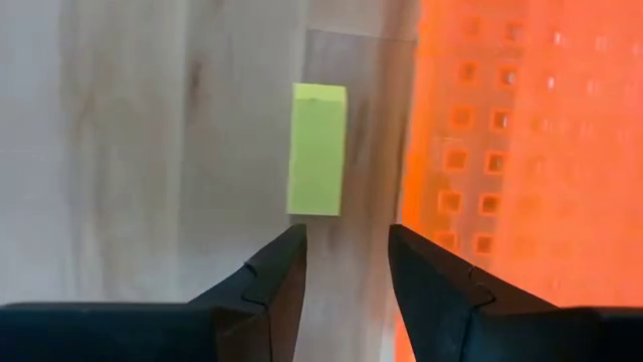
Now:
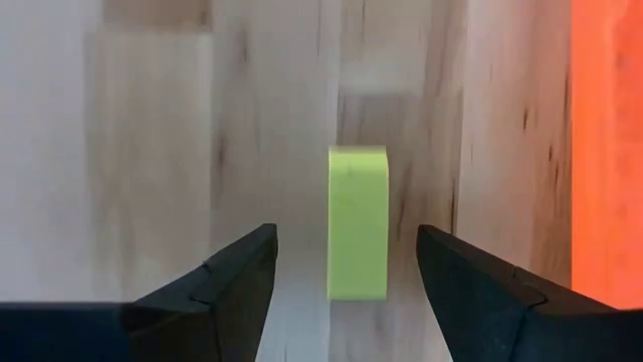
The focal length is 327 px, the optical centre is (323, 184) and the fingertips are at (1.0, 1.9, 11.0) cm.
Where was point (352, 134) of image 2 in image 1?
[316, 72]
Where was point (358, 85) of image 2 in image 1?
[324, 27]
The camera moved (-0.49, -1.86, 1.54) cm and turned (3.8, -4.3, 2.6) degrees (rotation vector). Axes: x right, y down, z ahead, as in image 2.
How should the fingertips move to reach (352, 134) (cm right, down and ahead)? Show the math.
Same point in image 1: (316, 72)
Lens distortion: small
Without the rotation = (316, 72) rotated by (-3.8, 4.3, -2.6) degrees = (336, 96)
Disparity in y = 96 − 134 = -38 px
Pixels from centre = 96 − 184 = -88 px
Depth = (focal length × move down − pixels from centre × move ahead) ÷ disparity = (327 × (-1.86) − (-88) × 1.54) ÷ (-38) = (-608.22 − (-135.52)) ÷ (-38) = -472.7 ÷ (-38) = 12.4 cm
Right of the camera = (x − centre x) × depth ÷ focal length = (352 − 323) × 12.4 ÷ 327 = 1.1 cm
Down from the camera = (y − centre y) × depth ÷ focal length = (134 − 184) × 12.4 ÷ 327 = -1.9 cm
From the fingertips = (right, down, depth) − fingertips = (1.1, -1.9, 12.4) − (1.0, 1.9, 11.0) = (0.1, -3.8, 1.4) cm
Would the fingertips close on that exact spot? no
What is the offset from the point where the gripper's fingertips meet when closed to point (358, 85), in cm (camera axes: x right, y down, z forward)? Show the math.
Same point in image 1: (324, 27)
Lens distortion: small
Without the rotation = (324, 27) rotated by (-3.8, 4.3, -2.6) degrees = (342, 52)
Disparity in y = 52 − 85 = -33 px
Pixels from centre = 52 − 184 = -132 px
Depth = (focal length × move down − pixels from centre × move ahead) ÷ disparity = (327 × (-1.86) − (-132) × 1.54) ÷ (-33) = (-608.22 − (-203.28)) ÷ (-33) = -404.94 ÷ (-33) = 12.3 cm
Right of the camera = (x − centre x) × depth ÷ focal length = (358 − 323) × 12.3 ÷ 327 = 1.3 cm
Down from the camera = (y − centre y) × depth ÷ focal length = (85 − 184) × 12.3 ÷ 327 = -3.7 cm
From the fingertips = (right, down, depth) − fingertips = (1.3, -3.7, 12.3) − (1.0, 1.9, 11.0) = (0.3, -5.6, 1.3) cm
Would the fingertips close on that exact spot? no
